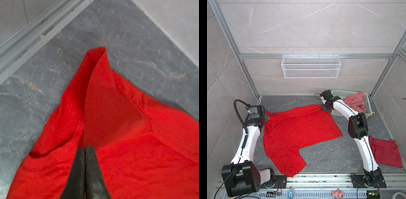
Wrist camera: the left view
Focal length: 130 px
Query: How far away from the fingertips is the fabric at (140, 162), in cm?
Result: 26.2
